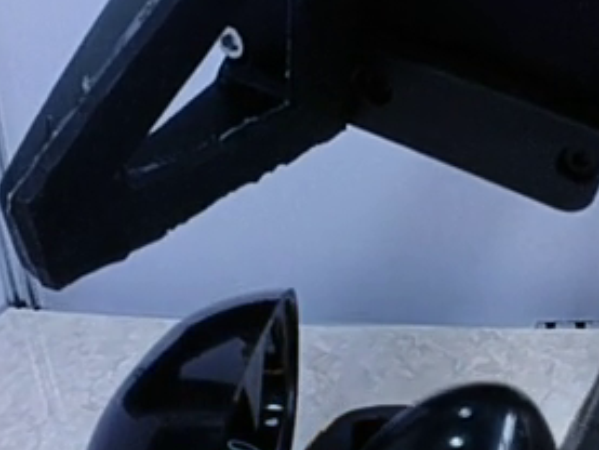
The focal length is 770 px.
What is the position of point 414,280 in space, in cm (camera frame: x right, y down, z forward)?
(12.0, 5.8, 79.8)

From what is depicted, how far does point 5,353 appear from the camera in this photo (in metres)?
0.767

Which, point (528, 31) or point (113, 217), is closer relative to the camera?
point (113, 217)

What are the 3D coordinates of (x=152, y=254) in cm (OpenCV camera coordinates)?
(-17.2, 3.4, 88.5)

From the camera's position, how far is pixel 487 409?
7.4 cm

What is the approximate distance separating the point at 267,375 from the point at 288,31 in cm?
5.6

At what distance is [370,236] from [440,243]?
73 mm

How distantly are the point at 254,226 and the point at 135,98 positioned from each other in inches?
29.41

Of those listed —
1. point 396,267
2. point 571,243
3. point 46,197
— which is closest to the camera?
point 46,197

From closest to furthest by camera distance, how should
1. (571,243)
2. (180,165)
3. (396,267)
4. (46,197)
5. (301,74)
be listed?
(46,197)
(180,165)
(301,74)
(571,243)
(396,267)

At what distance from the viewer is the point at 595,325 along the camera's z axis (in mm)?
733

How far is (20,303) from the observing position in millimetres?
962

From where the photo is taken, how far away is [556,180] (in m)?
0.121

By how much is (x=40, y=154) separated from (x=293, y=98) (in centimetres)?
5.4

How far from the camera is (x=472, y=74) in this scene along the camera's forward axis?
12.1 centimetres

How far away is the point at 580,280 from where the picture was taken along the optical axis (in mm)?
749

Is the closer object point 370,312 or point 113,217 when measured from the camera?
point 113,217

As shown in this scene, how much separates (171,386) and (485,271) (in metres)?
0.718

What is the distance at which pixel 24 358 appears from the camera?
753 millimetres

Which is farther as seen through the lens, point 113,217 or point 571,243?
point 571,243

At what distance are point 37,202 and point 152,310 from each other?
33.45 inches

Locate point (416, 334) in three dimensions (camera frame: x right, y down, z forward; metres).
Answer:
(0.109, 0.103, 0.711)

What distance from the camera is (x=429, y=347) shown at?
2.246ft
